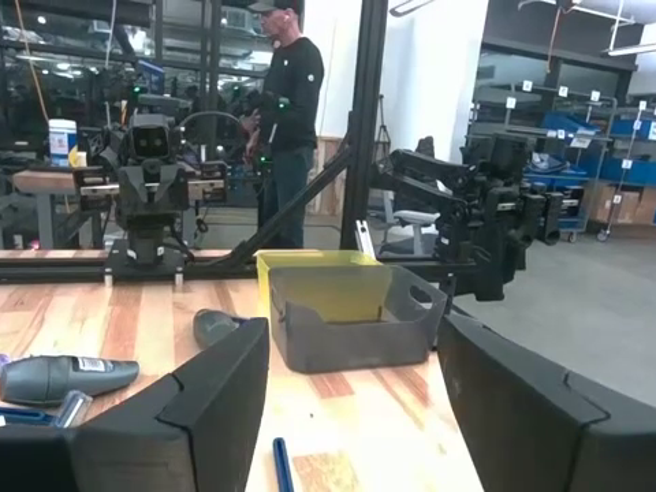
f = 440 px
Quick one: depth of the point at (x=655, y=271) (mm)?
4382 millimetres
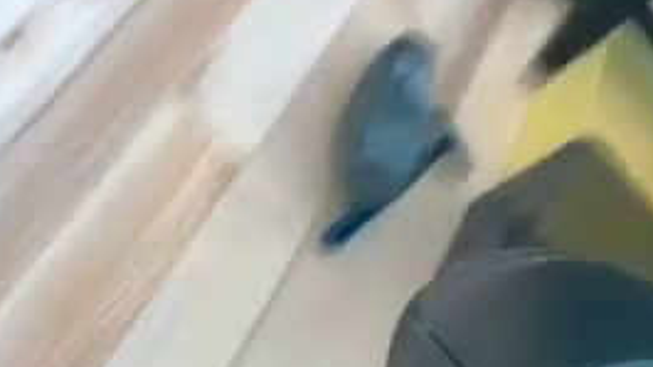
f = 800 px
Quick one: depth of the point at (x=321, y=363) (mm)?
389 millimetres
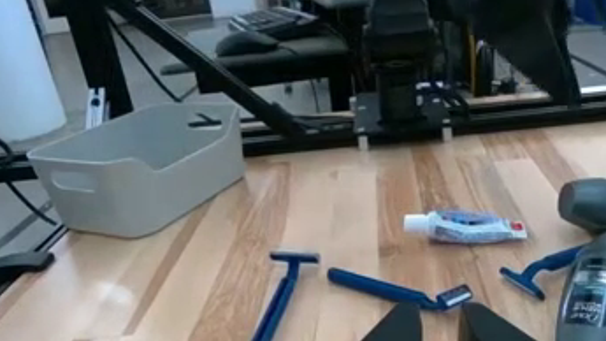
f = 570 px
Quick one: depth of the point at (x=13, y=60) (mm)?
4581 millimetres
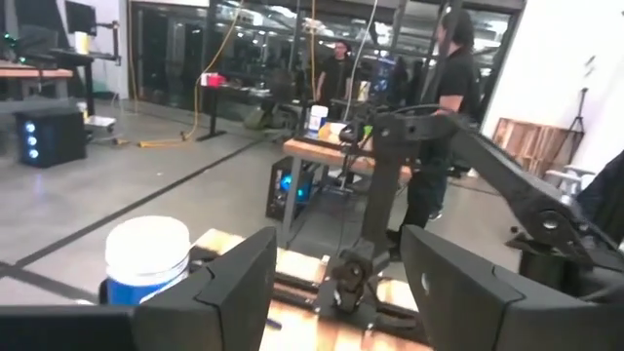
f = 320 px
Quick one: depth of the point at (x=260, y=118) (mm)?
5099 millimetres
